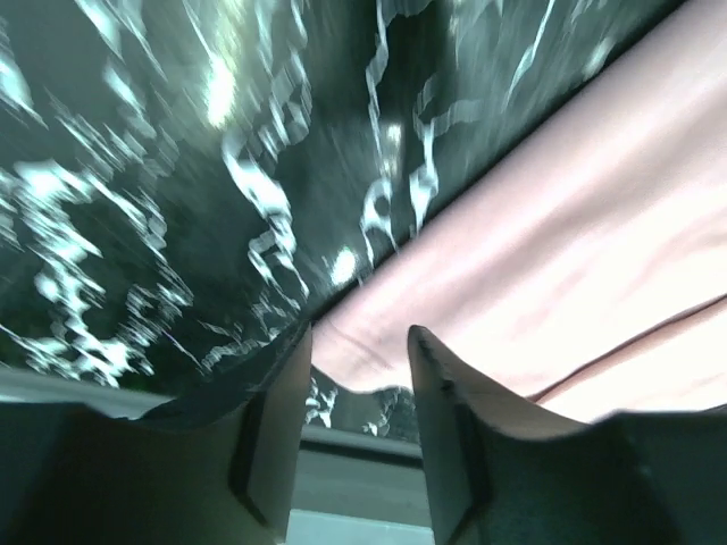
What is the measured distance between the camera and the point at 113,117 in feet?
0.498

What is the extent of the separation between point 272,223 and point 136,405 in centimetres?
19.2

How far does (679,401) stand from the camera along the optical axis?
0.887ft

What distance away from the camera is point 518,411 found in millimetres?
78

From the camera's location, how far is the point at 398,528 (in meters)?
0.441

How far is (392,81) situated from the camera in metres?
0.141

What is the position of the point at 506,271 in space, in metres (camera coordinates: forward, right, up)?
(0.198, 0.063, 0.002)

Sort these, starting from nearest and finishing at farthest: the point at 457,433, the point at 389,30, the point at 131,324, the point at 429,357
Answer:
1. the point at 457,433
2. the point at 429,357
3. the point at 389,30
4. the point at 131,324

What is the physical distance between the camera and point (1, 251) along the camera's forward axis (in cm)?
19.7

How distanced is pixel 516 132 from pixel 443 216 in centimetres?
4.2

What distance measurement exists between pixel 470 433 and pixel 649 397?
26.2 centimetres

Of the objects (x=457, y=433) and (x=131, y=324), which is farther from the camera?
(x=131, y=324)

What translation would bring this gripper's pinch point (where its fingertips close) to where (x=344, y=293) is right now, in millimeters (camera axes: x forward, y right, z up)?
(62, -8, 11)

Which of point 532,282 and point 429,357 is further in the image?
point 532,282

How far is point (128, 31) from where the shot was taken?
0.133 metres

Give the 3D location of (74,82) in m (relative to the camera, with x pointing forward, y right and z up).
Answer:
(0.144, -0.095, 0.064)

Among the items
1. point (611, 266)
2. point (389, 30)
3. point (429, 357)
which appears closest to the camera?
point (429, 357)

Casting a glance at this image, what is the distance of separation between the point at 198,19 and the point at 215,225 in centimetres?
7.8

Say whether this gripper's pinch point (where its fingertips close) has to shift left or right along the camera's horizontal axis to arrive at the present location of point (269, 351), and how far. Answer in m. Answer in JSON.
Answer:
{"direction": "left", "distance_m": 0.023}

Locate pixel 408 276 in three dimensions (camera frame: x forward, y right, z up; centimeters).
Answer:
(20.2, 2.0, 0.0)

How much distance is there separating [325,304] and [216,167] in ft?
0.275

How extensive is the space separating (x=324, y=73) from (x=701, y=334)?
22.5 centimetres

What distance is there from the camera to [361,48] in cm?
13.5

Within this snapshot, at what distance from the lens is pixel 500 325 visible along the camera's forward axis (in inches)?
8.83

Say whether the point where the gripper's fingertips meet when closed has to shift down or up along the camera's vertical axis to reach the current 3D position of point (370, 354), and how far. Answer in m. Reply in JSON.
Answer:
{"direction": "down", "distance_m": 0.024}

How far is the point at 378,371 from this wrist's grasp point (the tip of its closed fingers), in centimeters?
11.3

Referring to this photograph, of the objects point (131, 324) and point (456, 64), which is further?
point (131, 324)
